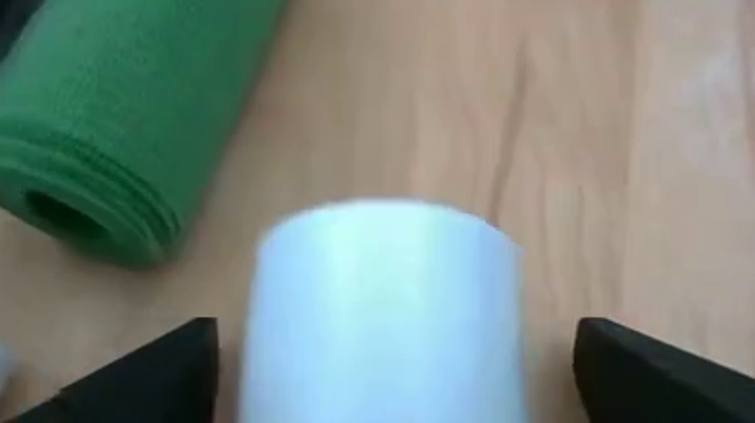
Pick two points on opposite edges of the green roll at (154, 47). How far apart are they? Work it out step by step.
Actual size ≈ 3.7 cm
Edge pixels: (46, 0), (247, 88)
Apparent size = √((247 - 46)² + (88 - 0)²) = 219 px
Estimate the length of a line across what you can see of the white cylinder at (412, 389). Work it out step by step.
Actual size ≈ 4.0 cm
Edge pixels: (239, 389), (524, 389)
Apparent size = 524 - 239 = 285 px
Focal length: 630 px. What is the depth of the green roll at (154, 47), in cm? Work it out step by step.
Depth = focal length · actual size / apparent size = 630 · 3.7 / 219 = 10.6 cm
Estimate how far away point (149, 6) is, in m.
0.10
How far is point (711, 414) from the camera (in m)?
0.07
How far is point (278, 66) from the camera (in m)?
0.14
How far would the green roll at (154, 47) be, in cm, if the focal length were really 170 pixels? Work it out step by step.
Depth = focal length · actual size / apparent size = 170 · 3.7 / 219 = 2.9 cm
